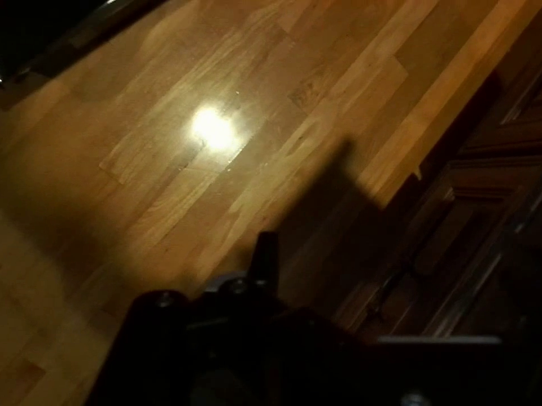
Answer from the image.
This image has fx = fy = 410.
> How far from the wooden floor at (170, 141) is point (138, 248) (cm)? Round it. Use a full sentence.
Point (138, 248) and the wooden floor at (170, 141) are 19 cm apart.
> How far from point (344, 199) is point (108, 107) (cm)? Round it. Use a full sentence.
Point (108, 107) and point (344, 199) are 44 cm apart.
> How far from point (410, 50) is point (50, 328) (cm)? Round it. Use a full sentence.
Point (50, 328) and point (410, 50) are 81 cm apart.
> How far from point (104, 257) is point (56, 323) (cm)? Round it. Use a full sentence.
Point (56, 323) and point (104, 257) are 12 cm apart.
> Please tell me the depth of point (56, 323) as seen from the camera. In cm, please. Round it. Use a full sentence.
The estimated depth of point (56, 323) from the camera is 69 cm.
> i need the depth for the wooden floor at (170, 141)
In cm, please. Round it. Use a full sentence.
The camera's distance to the wooden floor at (170, 141) comes out to 71 cm.
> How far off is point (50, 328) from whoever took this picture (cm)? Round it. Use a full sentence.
By my estimate, point (50, 328) is 69 cm from the camera.
